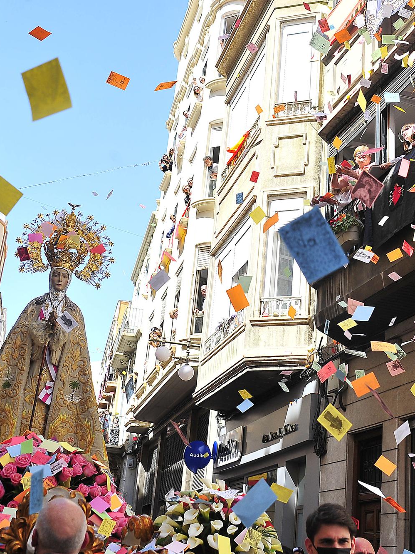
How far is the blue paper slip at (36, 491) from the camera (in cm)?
307.0
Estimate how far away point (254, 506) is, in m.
3.395
